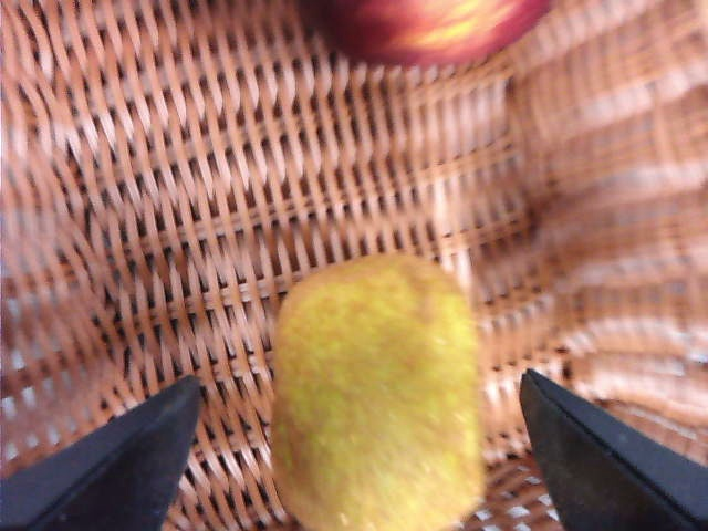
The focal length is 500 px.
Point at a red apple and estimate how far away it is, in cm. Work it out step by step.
Pixel: (426, 22)
Edge pixels: (323, 33), (523, 33)
Size in the image = 523 - 323 = 200 px
True size ≈ 4.7 cm
Depth = focal length * true size / size in the image = 500 * 4.7 / 200 = 11.8 cm
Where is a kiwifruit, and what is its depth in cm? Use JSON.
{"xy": [376, 387], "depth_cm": 10.5}
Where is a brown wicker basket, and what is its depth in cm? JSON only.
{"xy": [166, 166], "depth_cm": 14.6}
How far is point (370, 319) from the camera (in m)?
0.11
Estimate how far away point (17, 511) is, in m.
0.07
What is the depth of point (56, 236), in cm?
13.5
